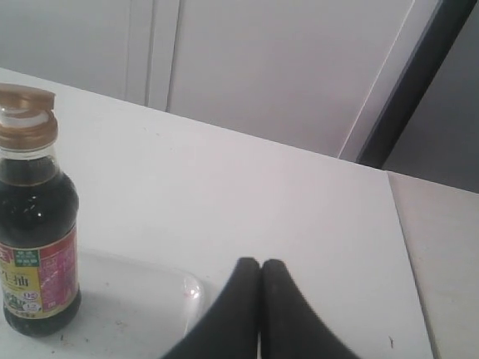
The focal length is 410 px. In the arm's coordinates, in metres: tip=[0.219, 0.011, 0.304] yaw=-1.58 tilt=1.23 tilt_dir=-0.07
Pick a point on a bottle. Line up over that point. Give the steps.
Bottle: pixel (33, 241)
Spot straight below the gripper: below the image
Offset right in the image ≈ -0.140 m
Offset up in the image ≈ 0.136 m
Image right, in the arm's axes = (cos(yaw), sin(yaw)) = (cos(-1.58), sin(-1.58)) = (-0.009, -1.000)
Image up, in the arm's axes = (-sin(yaw), cos(yaw)) = (1.000, -0.009)
Move = offset right × image right + offset up × image up = -0.140 × (-0.009, -1.000) + 0.136 × (1.000, -0.009) = (0.137, 0.139) m
Target = tip + move = (0.219, 0.011) + (0.137, 0.139) = (0.356, 0.150) m
Length of the move = √(0.137² + 0.139²) = 0.195 m
Lined up already (within 0.02 m)? 0.195 ≥ 0.02, so no
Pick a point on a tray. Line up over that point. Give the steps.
Tray: pixel (155, 291)
Spot straight below the gripper: below the image
Offset right in the image ≈ -0.058 m
Offset up in the image ≈ 0.200 m
Image right, in the arm's axes = (cos(yaw), sin(yaw)) = (cos(-1.58), sin(-1.58)) = (-0.009, -1.000)
Image up, in the arm's axes = (-sin(yaw), cos(yaw)) = (1.000, -0.009)
Move = offset right × image right + offset up × image up = -0.058 × (-0.009, -1.000) + 0.200 × (1.000, -0.009) = (0.201, 0.056) m
Target = tip + move = (0.219, 0.011) + (0.201, 0.056) = (0.420, 0.067) m
Length of the move = √(0.201² + 0.056²) = 0.209 m
Lined up already (within 0.02 m)? 0.209 ≥ 0.02, so no
